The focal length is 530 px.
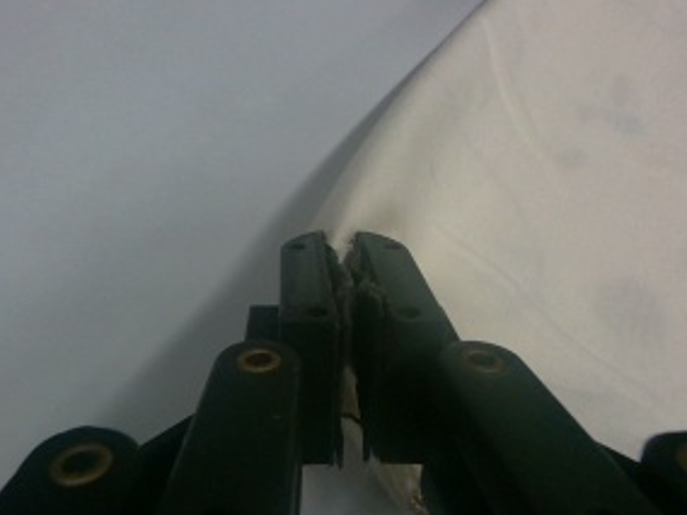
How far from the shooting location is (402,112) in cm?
17.7

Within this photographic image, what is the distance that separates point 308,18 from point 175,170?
0.286ft

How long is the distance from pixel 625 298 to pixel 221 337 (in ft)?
0.381

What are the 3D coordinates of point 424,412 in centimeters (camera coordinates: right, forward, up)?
(1.2, 8.0, -2.3)

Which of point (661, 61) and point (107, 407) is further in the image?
point (661, 61)

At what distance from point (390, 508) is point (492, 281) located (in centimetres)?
6.8

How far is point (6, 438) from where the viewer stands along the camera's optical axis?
0.379 ft

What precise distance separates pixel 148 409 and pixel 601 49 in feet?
0.696

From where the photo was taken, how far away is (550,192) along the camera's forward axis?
0.177 metres

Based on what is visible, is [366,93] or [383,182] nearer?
[383,182]

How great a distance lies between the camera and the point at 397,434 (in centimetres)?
8.2

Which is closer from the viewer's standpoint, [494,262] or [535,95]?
[494,262]

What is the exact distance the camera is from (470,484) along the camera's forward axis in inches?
2.66

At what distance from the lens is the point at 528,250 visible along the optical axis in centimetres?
16.3

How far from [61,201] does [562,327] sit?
0.487 ft

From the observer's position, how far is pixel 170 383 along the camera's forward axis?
0.128 m

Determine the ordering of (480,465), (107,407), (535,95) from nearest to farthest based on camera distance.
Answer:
(480,465) → (107,407) → (535,95)

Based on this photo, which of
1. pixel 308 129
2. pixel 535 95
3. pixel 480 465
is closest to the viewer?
pixel 480 465

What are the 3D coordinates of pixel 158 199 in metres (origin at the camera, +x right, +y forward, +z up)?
(-0.055, 0.152, 0.017)

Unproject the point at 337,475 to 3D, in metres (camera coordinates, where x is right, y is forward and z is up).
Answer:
(-0.002, 0.112, -0.046)

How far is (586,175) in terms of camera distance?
18.3cm

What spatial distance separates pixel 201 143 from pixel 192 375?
0.076m

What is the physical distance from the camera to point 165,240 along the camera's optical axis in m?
0.146
